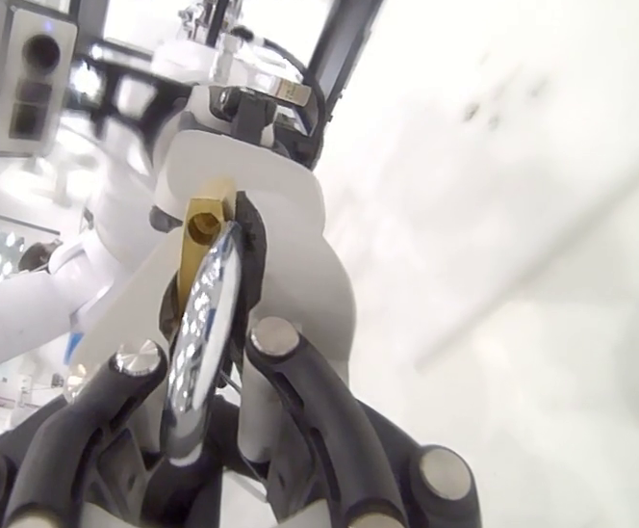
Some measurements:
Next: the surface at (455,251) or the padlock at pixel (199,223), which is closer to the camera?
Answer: The padlock at pixel (199,223).
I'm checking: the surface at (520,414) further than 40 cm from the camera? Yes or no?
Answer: No.
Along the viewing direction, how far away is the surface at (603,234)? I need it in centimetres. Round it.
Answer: 20 cm.
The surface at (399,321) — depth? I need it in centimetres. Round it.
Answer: 31 cm.
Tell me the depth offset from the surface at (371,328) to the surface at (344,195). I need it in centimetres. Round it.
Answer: 12 cm.
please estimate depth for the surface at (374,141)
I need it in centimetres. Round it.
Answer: 42 cm.
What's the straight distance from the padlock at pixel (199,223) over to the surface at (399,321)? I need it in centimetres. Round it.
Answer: 22 cm.
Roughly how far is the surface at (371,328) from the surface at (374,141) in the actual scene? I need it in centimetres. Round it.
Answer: 17 cm.
